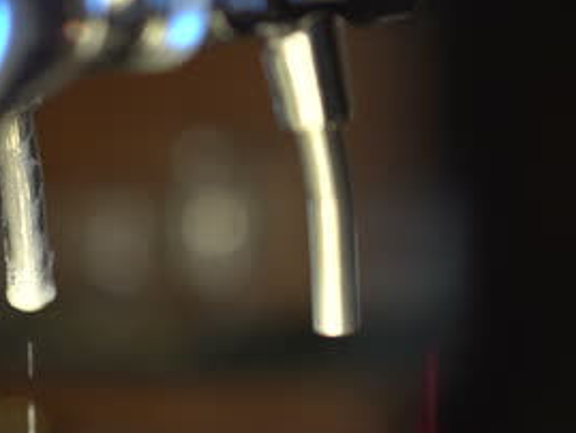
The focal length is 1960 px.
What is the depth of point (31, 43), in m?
0.447
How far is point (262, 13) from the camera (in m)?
0.490
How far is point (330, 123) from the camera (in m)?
0.535
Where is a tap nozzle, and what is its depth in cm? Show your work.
Position in the image: (322, 161)
Endpoints: (300, 24), (343, 333)
Apparent size = sqrt((343 - 300)**2 + (333 - 24)**2) = 312 px
True size ~ 8.5 cm
Distance = focal length * true size / apparent size = 1960 * 8.5 / 312 = 53.4 cm
